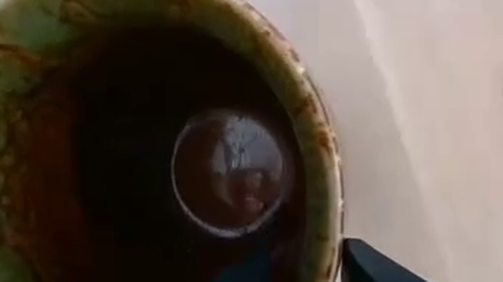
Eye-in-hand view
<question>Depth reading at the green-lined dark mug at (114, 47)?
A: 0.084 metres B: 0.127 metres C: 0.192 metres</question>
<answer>B</answer>
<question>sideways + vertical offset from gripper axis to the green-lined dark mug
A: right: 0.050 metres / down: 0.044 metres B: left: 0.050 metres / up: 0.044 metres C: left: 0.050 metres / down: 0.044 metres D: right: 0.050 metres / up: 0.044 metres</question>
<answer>B</answer>
